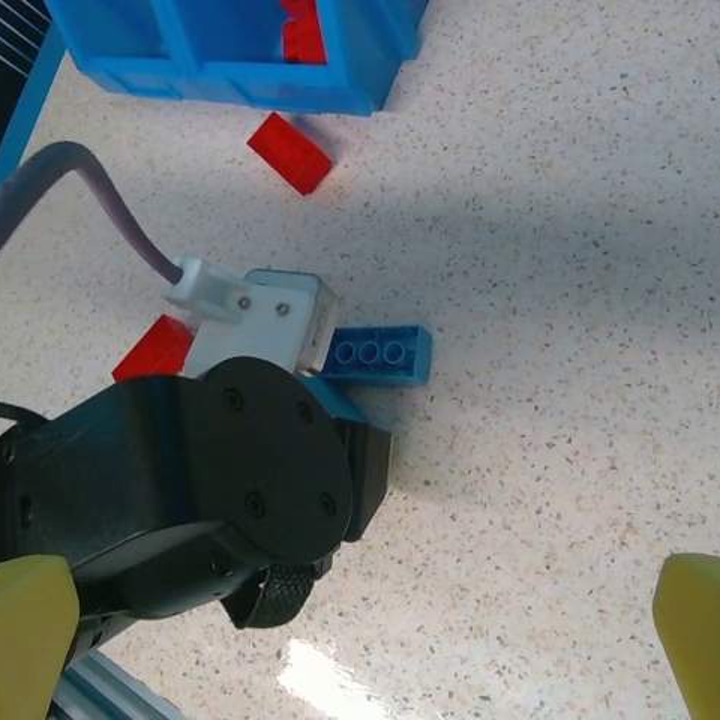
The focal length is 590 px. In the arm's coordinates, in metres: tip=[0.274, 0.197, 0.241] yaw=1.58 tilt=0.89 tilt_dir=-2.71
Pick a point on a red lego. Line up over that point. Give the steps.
Red lego: at (294, 156)
Where the gripper would land: (574, 568)
Offset right in the image ≈ -0.149 m
Offset up in the image ≈ 0.275 m
Image right, in the arm's axes = (cos(yaw), sin(yaw)) = (cos(1.58), sin(1.58)) = (-0.009, 1.000)
Image up, in the arm's axes = (-sin(yaw), cos(yaw)) = (-1.000, -0.009)
Move = offset right × image right + offset up × image up = -0.149 × (-0.009, 1.000) + 0.275 × (-1.000, -0.009) = (-0.274, -0.151) m
Goal = tip + move = (0.274, 0.197) + (-0.274, -0.151) = (0.000, 0.046) m
Length of the move = √((-0.274)² + (-0.151)²) = 0.313 m
Lined up before moving (within 0.02 m)? 0.313 ≥ 0.02, so no
